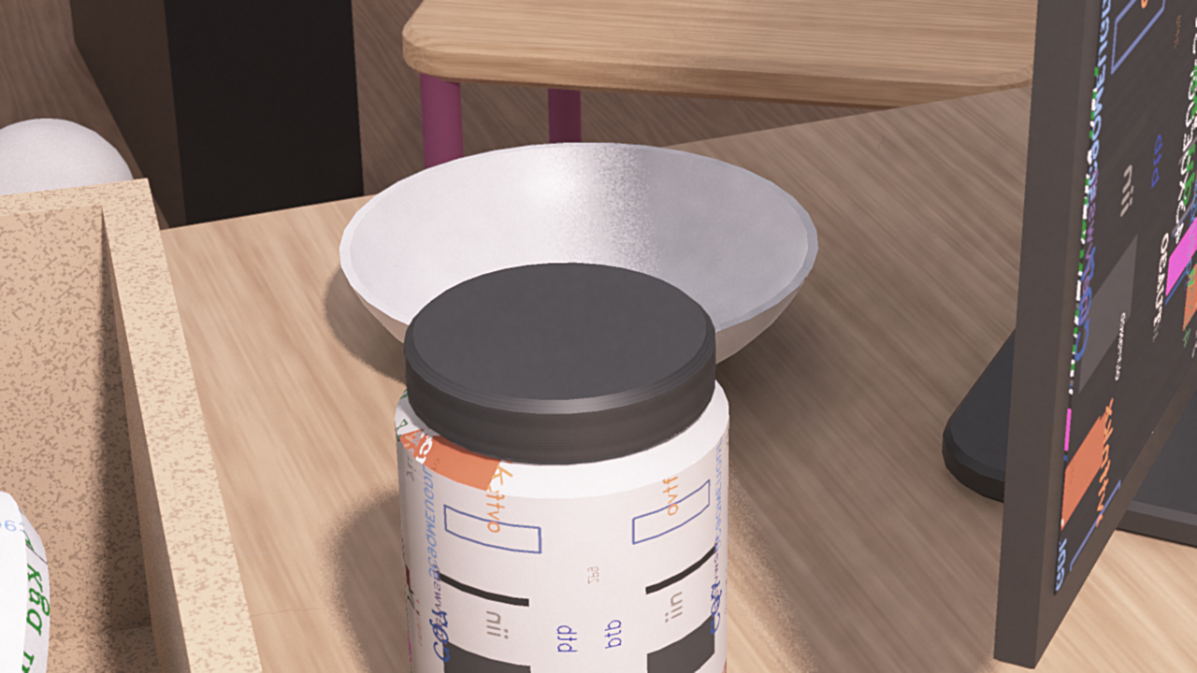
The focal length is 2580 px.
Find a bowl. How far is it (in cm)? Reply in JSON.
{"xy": [589, 220], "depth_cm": 82.4}
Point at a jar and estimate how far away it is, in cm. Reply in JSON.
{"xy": [564, 477], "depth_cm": 52.1}
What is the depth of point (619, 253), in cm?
81.8
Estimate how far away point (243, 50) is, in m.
2.39
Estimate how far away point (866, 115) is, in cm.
93.3
